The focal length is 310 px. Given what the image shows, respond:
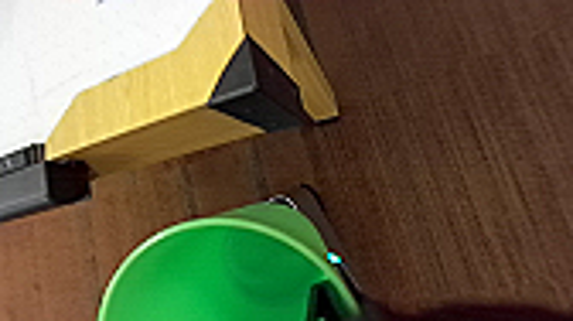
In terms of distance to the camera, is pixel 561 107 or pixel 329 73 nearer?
pixel 561 107

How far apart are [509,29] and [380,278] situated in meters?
0.797

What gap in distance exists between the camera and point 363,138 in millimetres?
972

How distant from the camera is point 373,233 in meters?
0.948

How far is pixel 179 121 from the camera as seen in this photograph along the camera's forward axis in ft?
1.002

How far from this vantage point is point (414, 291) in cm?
90.1

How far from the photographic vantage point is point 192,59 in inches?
11.45

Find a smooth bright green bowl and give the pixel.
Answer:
(223,274)

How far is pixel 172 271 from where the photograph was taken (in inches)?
6.72

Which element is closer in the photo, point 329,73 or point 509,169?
point 509,169

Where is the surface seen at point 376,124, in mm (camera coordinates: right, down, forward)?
(283, -112, 958)

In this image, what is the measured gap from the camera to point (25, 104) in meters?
0.385

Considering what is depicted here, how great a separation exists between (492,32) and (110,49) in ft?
3.146

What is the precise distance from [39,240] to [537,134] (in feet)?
6.863

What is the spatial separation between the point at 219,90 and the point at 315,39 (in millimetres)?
871

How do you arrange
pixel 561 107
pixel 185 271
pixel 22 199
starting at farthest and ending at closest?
1. pixel 561 107
2. pixel 22 199
3. pixel 185 271

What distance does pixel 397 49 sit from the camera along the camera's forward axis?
37.55 inches

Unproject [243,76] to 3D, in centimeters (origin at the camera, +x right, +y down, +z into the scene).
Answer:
(-3.7, -7.3, 26.8)
